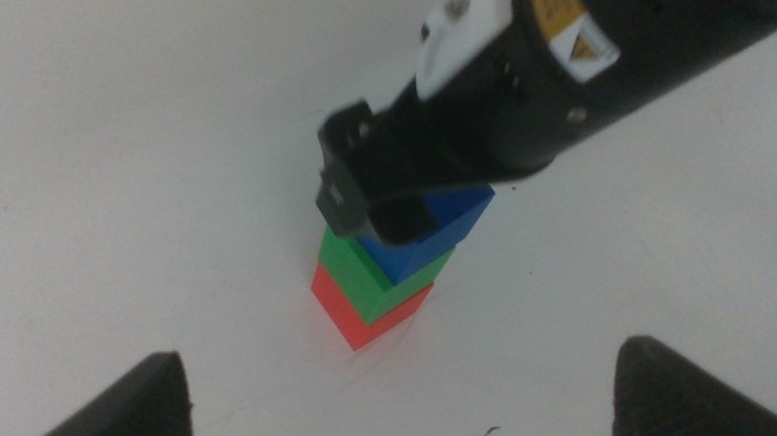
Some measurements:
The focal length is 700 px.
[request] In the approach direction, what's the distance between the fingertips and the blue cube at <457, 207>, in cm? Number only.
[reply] 19.6
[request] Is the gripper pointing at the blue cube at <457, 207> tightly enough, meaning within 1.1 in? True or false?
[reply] False
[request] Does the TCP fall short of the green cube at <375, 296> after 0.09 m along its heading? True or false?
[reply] True
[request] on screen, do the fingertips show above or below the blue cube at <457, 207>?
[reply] Below
